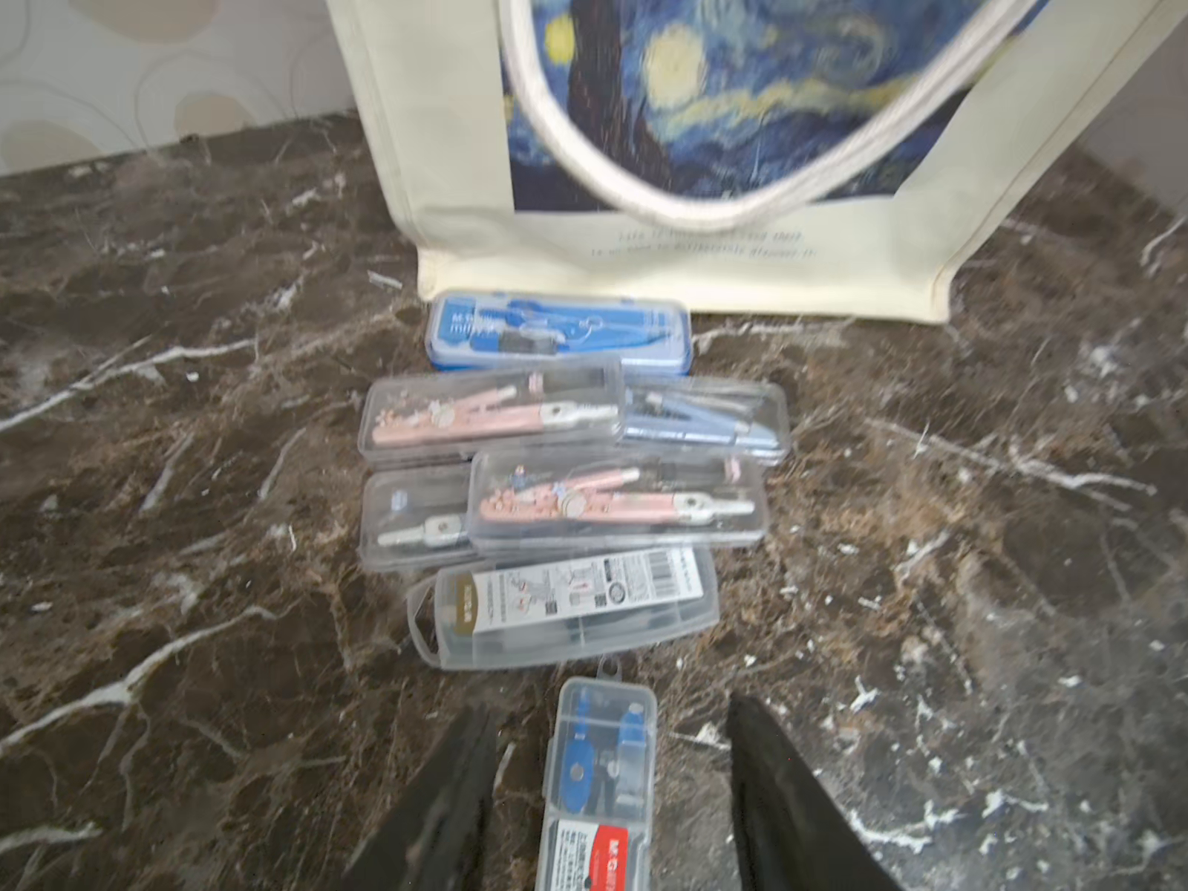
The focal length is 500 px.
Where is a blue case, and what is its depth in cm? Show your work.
Location: (483, 329)
Endpoints: (428, 330), (690, 336)
Apparent size = sqrt((690 - 428)**2 + (336 - 330)**2) = 262 px
Actual size ~ 15.6 cm
Distance from the camera = focal length * actual size / apparent size = 500 * 15.6 / 262 = 29.8 cm
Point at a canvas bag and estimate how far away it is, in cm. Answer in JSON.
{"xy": [711, 90], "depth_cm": 23.5}
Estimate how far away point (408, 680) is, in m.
0.22
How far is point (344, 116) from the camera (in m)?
0.41
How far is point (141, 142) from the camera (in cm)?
39.5
